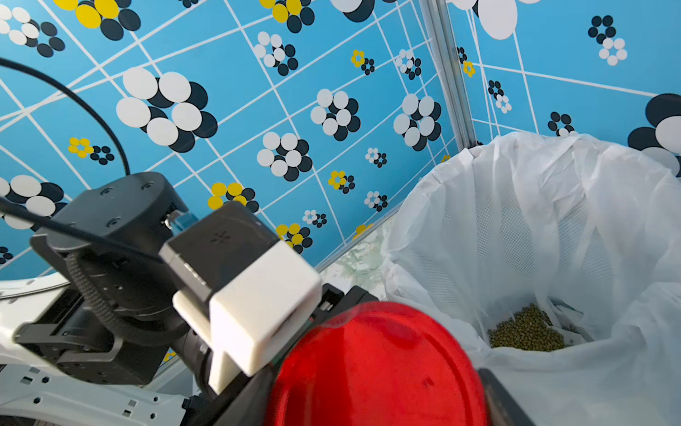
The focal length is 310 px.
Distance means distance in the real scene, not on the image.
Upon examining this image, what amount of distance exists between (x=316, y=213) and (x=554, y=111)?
52.3 cm

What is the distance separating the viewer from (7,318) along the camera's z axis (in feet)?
0.770

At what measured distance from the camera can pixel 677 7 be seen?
326 millimetres

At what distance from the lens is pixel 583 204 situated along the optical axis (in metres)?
0.298

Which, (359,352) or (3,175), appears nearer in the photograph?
(359,352)

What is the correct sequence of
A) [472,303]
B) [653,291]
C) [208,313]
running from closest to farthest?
[208,313], [653,291], [472,303]

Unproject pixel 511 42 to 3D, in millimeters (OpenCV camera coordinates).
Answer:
(310, -289, 537)

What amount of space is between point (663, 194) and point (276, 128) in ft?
1.890

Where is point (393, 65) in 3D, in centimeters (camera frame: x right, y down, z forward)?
(11.8, -29.9, 66.4)

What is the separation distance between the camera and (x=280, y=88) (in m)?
0.603

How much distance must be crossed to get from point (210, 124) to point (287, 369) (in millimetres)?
582

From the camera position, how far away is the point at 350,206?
0.770 meters

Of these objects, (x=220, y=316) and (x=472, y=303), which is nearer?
(x=220, y=316)

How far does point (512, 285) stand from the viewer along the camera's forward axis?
0.447 m

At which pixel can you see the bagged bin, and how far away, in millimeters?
(550, 209), 334 millimeters

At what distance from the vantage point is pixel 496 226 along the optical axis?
0.383 metres

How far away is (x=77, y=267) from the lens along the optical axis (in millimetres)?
165

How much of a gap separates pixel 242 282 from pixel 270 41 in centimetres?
56.8
